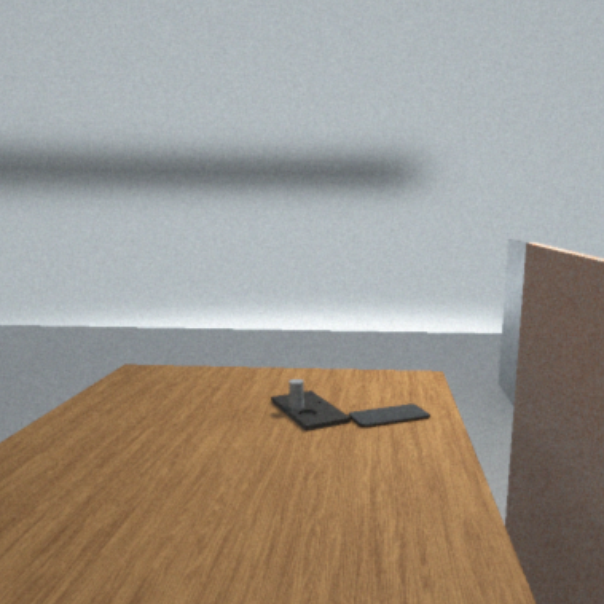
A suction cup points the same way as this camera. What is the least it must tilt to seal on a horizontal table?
81°.
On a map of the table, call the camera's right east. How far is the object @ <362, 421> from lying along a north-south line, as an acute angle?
72°.
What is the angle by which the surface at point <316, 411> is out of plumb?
87°.
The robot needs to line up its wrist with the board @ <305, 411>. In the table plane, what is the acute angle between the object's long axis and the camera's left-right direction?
66°.
